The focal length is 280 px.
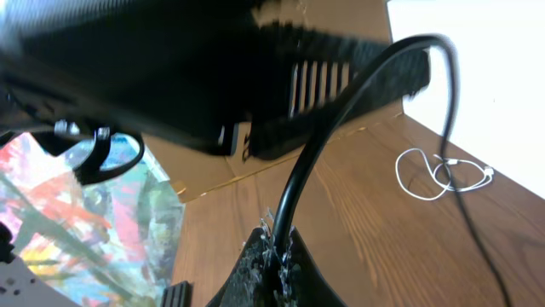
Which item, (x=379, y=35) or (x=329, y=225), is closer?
(x=329, y=225)

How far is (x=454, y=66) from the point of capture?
0.60 meters

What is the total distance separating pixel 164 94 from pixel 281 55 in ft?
0.21

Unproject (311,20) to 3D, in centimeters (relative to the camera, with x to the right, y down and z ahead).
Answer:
(11.1, -35.3, 74.2)

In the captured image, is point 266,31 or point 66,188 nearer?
point 266,31

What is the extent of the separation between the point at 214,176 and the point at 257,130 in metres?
0.86

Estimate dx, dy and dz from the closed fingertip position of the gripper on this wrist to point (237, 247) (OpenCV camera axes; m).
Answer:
(-0.083, 0.208, 0.607)

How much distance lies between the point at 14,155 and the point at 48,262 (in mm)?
456

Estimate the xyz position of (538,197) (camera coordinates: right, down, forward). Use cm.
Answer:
(50.2, 8.4, 51.2)

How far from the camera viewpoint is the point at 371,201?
2.152 feet

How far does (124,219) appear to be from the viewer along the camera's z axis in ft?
3.29

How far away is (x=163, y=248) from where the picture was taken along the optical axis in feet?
3.57

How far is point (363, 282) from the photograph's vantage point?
507 millimetres

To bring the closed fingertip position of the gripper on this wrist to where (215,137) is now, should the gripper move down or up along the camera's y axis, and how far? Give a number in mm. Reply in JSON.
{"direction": "up", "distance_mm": 41}

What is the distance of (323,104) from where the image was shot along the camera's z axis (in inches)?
4.44

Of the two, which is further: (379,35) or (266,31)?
(379,35)

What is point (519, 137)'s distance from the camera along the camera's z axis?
50.9 centimetres

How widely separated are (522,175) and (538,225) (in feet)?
0.34

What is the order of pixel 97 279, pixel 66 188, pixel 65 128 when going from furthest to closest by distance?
pixel 97 279 → pixel 66 188 → pixel 65 128

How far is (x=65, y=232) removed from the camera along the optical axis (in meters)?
0.99

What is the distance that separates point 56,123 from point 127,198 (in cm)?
96.1

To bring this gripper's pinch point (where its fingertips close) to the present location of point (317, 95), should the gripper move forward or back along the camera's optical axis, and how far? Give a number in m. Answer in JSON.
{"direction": "forward", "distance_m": 0.026}

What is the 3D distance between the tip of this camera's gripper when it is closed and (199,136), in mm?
48

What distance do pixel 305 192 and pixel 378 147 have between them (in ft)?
0.85

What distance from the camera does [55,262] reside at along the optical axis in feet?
3.44

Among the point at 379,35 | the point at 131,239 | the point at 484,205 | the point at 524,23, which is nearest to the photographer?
the point at 524,23

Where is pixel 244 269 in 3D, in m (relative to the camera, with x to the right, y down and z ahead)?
(-0.006, 0.028, 0.065)
